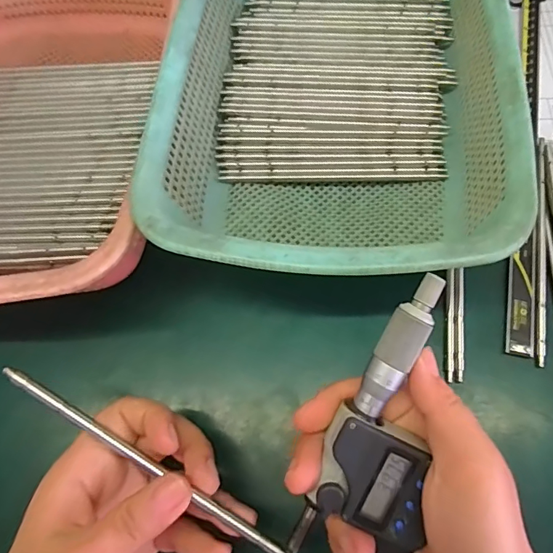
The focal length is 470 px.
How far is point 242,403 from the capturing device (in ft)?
0.98

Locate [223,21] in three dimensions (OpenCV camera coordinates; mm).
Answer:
(-42, -202, 354)

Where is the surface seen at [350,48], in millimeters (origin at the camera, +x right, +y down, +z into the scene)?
(59, -182, 352)

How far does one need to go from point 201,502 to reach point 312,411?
0.213 ft

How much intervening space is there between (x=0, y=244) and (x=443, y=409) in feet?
0.88

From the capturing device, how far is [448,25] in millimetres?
346

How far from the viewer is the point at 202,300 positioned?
0.32 metres

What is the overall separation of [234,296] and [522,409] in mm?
188

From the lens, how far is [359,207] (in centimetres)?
32.3

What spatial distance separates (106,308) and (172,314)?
43mm

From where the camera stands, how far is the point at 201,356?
12.17 inches

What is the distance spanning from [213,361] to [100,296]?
3.46 inches

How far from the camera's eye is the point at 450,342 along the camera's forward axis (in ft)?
0.94

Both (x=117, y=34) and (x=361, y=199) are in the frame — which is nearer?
(x=361, y=199)

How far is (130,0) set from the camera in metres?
0.39

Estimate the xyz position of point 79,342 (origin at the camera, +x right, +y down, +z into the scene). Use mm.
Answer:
(-124, 40, 318)

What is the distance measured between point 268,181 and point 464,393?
0.19 m

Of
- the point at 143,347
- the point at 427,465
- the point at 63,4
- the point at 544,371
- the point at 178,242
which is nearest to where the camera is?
the point at 427,465

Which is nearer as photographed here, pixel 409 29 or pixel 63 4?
pixel 409 29

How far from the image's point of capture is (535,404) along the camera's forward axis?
0.27 meters

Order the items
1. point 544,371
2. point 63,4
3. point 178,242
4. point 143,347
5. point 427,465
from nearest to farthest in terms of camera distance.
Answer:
point 427,465, point 178,242, point 544,371, point 143,347, point 63,4

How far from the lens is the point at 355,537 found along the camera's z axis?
0.683 ft

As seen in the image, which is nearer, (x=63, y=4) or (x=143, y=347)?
(x=143, y=347)
